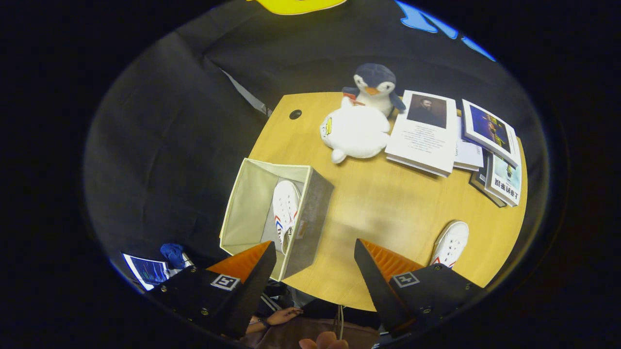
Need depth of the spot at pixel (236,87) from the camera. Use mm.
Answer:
806 millimetres
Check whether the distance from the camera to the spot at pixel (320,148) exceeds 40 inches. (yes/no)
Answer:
no
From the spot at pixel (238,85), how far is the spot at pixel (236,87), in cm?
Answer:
1.9 centimetres
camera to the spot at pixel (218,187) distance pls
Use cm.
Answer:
90.4 centimetres
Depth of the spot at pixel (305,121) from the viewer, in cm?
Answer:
57.4 centimetres
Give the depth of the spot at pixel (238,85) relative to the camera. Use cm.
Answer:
80.3 centimetres
